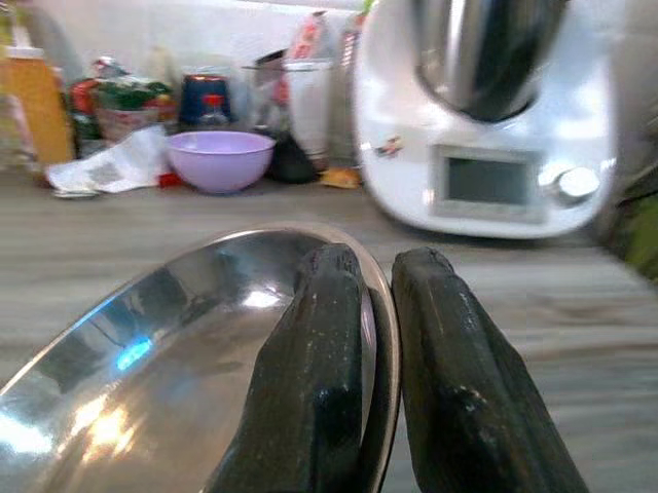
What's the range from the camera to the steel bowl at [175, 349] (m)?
0.187
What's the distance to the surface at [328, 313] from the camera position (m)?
0.071
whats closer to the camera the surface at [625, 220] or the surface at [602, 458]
surface at [602, 458]
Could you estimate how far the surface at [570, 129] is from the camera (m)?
0.454
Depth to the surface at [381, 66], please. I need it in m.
0.490
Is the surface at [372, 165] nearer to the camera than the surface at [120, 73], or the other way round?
surface at [372, 165]
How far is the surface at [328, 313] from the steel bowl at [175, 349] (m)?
0.141
